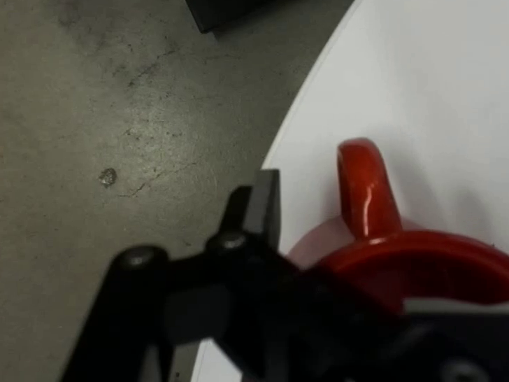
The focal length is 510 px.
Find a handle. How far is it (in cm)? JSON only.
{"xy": [369, 213], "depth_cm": 15.5}
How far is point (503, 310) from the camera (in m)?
0.098
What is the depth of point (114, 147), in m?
0.917
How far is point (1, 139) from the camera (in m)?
0.904
